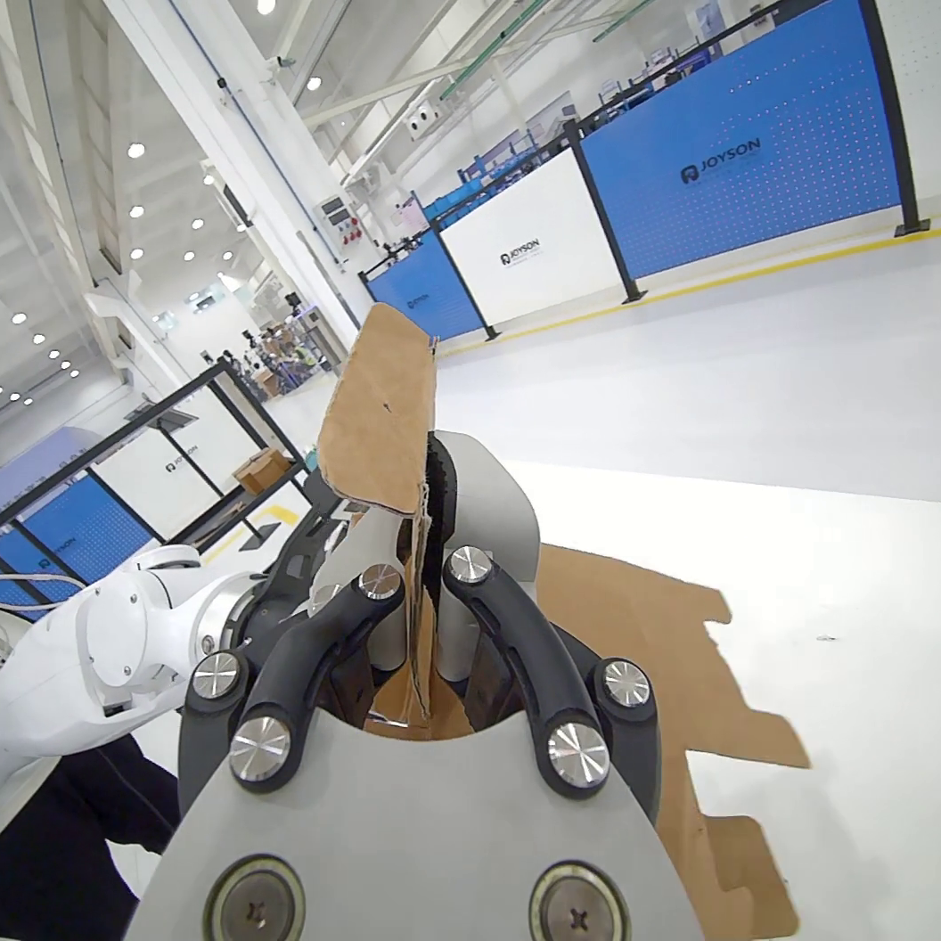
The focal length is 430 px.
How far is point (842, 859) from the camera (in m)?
0.190
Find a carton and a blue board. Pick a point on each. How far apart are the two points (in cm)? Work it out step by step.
Carton: pixel (642, 616), depth ≈ 37.1 cm
Blue board: pixel (773, 142), depth ≈ 187.7 cm
Gap across the image ≈ 212.1 cm
Depth gap = 187.7 - 37.1 = 150.6 cm
Total distance = √(gap across the image² + depth gap²) = √(212.1² + 150.6²) = 260.1 cm
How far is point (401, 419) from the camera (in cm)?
10.0
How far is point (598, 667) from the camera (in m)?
0.073
